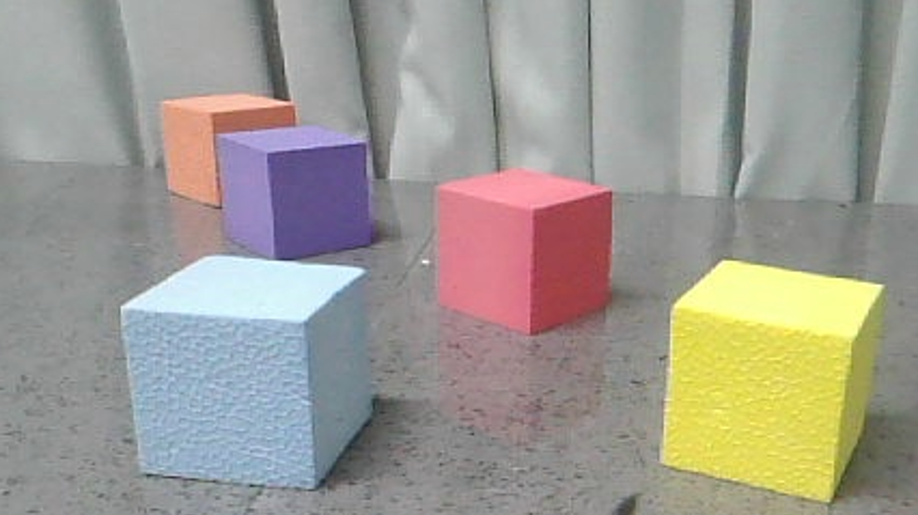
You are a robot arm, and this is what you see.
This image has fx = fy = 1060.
* **the red cube seen at (522,231) aperture needed:** 83 millimeters.
* **farthest of the red cube seen at (522,231) and the yellow cube seen at (772,348):** The red cube.
* **straight-line distance the yellow cube seen at (772,348) to the red cube seen at (522,231):** 167 millimeters.
